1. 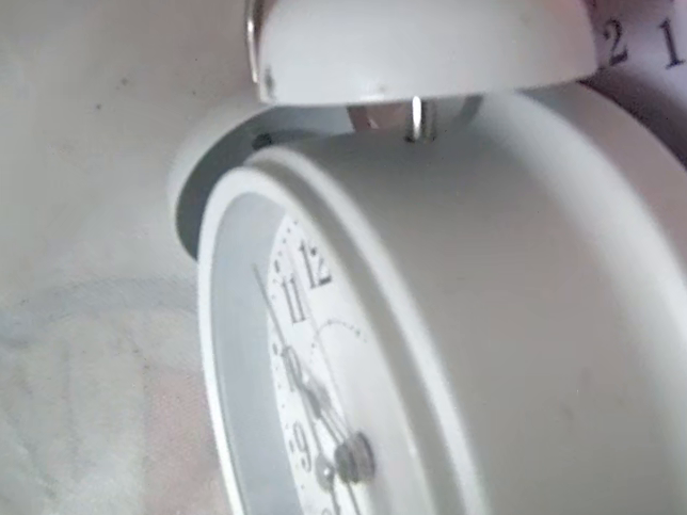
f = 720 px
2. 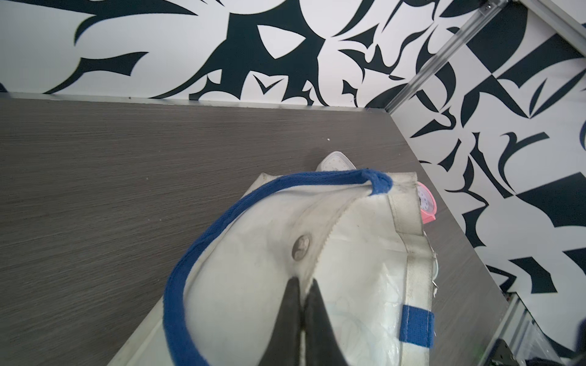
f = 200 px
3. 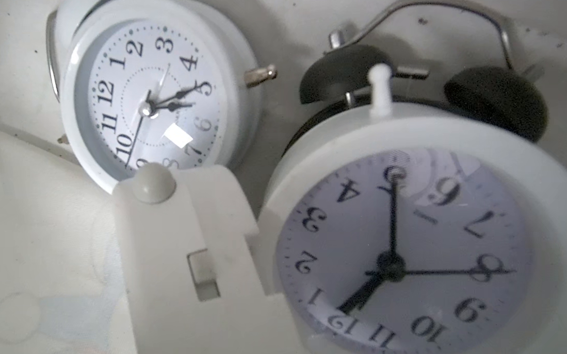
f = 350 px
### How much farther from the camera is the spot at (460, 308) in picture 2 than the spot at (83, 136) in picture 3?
38.2 cm.

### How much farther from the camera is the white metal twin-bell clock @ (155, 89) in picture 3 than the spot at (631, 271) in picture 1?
4.4 cm.

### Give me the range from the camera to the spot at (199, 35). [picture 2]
~38.3 cm.

